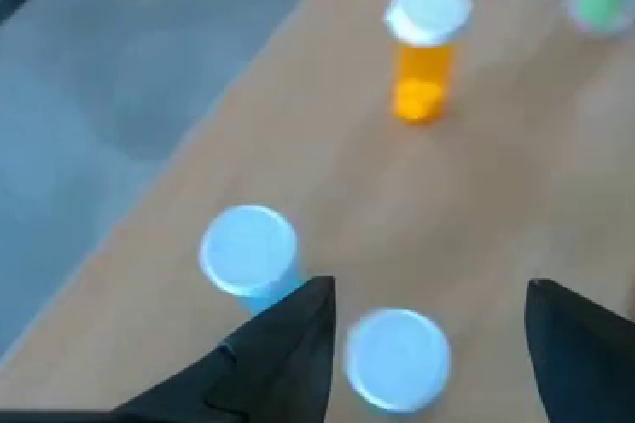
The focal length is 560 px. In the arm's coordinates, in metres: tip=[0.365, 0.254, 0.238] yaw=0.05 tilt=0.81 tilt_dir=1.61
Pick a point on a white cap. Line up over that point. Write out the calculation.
White cap: pixel (396, 343)
Going straight down, the gripper lands at: (428, 353)
Offset right in the picture ≈ -0.009 m
Offset up in the picture ≈ 0.003 m
Picture right, in the arm's axes = (cos(yaw), sin(yaw)) = (cos(0.05), sin(0.05)) = (0.999, 0.050)
Picture up, in the arm's axes = (-sin(yaw), cos(yaw)) = (-0.050, 0.999)
Move = offset right · picture right + offset up · picture up = -0.009 · (0.999, 0.050) + 0.003 · (-0.050, 0.999) = (-0.009, 0.003) m
Target = tip + move = (0.365, 0.254) + (-0.009, 0.003) = (0.356, 0.257) m
Length of the move = √((-0.009)² + 0.003²) = 0.009 m
Lined up before the move (within 0.02 m)? 0.009 < 0.02, so yes
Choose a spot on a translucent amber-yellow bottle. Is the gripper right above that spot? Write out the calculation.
Translucent amber-yellow bottle: pixel (427, 16)
Going straight down, the gripper lands at: (428, 353)
Offset right in the picture ≈ 0.003 m
Offset up in the picture ≈ 0.120 m
Picture right, in the arm's axes = (cos(yaw), sin(yaw)) = (cos(0.05), sin(0.05)) = (0.999, 0.050)
Picture up, in the arm's axes = (-sin(yaw), cos(yaw)) = (-0.050, 0.999)
Move = offset right · picture right + offset up · picture up = 0.003 · (0.999, 0.050) + 0.120 · (-0.050, 0.999) = (-0.003, 0.120) m
Target = tip + move = (0.365, 0.254) + (-0.003, 0.120) = (0.362, 0.374) m
Length of the move = √((-0.003)² + 0.120²) = 0.120 m
Lined up (within 0.02 m)? 0.120 ≥ 0.02, so no
